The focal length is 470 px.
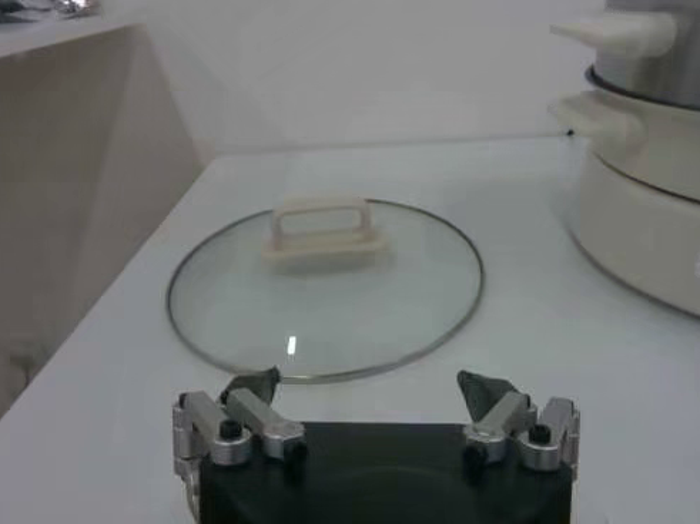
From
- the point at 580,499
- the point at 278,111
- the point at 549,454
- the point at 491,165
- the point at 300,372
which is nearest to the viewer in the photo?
the point at 549,454

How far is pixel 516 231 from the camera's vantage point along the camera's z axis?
47.3cm

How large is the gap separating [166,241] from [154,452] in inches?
10.98

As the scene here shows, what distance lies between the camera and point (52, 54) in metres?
0.658

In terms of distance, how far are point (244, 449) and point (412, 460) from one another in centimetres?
5.2

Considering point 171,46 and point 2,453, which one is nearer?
point 2,453

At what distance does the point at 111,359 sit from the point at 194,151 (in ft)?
1.478

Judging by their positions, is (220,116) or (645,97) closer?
(645,97)

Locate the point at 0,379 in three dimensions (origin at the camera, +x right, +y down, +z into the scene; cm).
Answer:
(-77.3, 26.0, 103.2)

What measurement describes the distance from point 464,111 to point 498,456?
61.6cm

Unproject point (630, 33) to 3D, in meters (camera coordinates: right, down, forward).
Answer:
(0.174, -0.142, 0.287)

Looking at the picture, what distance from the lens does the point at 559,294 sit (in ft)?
1.258

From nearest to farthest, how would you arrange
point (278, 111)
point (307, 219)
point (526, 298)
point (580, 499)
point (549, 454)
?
point (549, 454) → point (580, 499) → point (526, 298) → point (307, 219) → point (278, 111)

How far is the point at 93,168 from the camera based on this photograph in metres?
0.754

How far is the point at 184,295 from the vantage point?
42.4cm

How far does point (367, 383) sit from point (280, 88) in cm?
49.9

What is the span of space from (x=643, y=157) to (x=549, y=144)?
34.8 cm

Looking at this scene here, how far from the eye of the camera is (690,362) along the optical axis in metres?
0.312

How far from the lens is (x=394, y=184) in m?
0.589

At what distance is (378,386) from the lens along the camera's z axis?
1.057 ft

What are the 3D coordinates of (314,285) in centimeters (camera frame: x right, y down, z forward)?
(-3.2, 2.1, 42.2)

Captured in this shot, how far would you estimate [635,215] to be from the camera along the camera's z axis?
1.138ft

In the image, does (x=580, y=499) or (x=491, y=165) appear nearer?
(x=580, y=499)
